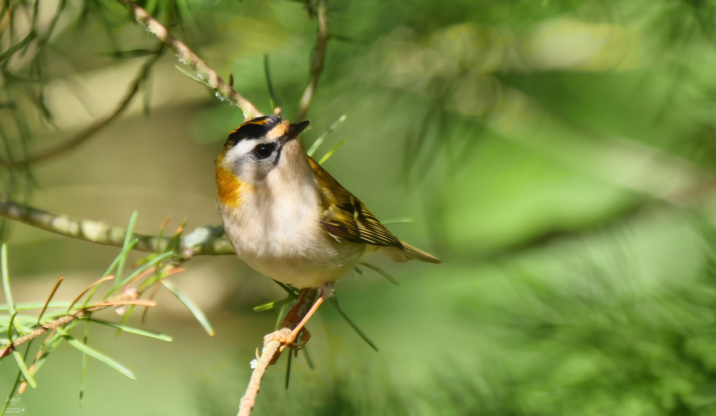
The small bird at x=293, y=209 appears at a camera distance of 191mm.
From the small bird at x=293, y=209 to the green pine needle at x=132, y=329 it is 56mm.
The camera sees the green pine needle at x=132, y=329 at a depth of 153mm.
